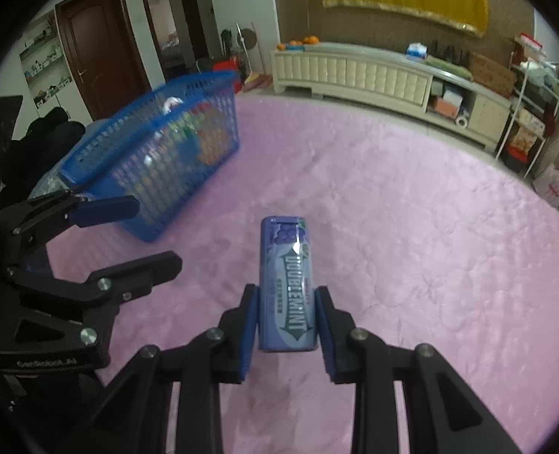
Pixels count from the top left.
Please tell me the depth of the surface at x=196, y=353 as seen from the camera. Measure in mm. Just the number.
64

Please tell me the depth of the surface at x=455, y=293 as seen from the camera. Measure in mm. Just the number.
169

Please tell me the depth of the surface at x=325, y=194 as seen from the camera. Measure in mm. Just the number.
264

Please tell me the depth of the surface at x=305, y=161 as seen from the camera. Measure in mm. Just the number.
308

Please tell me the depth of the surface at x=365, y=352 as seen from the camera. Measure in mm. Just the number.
64

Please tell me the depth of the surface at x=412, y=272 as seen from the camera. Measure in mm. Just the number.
191

